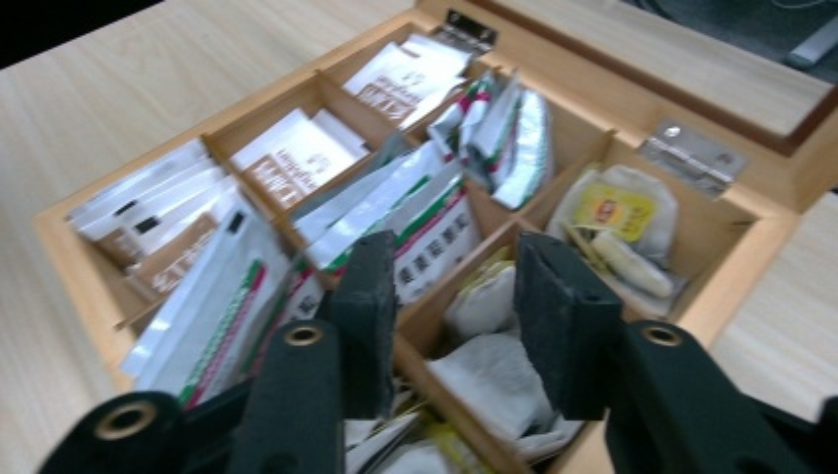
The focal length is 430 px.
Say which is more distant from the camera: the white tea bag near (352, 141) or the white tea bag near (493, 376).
the white tea bag near (352, 141)
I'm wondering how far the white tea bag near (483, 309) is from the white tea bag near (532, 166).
2.6 in
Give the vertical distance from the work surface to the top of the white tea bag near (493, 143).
3.5 in
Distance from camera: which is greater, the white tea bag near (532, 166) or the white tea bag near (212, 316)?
the white tea bag near (532, 166)
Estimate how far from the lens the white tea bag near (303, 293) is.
6.5 in
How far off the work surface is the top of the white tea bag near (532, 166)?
3.3 in
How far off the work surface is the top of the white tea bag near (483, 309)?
2.4 in
